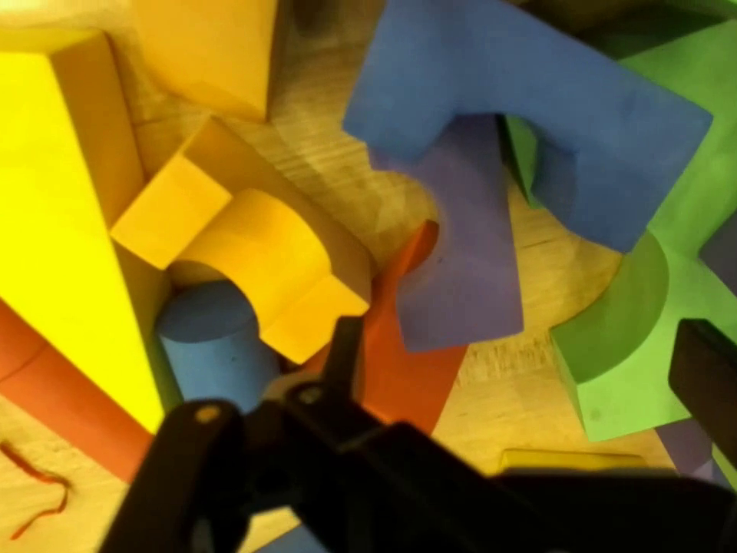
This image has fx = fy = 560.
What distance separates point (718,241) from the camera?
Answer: ~17.0 centimetres.
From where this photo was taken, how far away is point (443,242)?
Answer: ~16.1 centimetres.
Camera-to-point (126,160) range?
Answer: ~18.4 centimetres.
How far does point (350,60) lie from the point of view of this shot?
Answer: ~18.1 centimetres.
